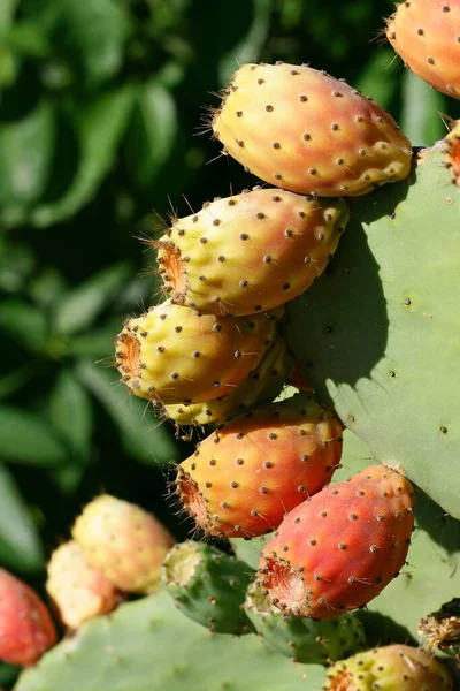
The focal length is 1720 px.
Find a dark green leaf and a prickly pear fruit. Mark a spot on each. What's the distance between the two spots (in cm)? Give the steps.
Dark green leaf: pixel (92, 153), depth ≈ 109.2 cm
Prickly pear fruit: pixel (308, 131), depth ≈ 62.2 cm
Offset across the image ≈ 12.4 cm
Depth offset = 109.2 - 62.2 = 47.0 cm
Total distance = sqrt(offset across the image^2 + depth offset^2) = sqrt(12.4^2 + 47.0^2) = 48.6 cm
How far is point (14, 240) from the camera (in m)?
1.27
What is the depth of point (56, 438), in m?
1.06
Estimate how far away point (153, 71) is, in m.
1.17
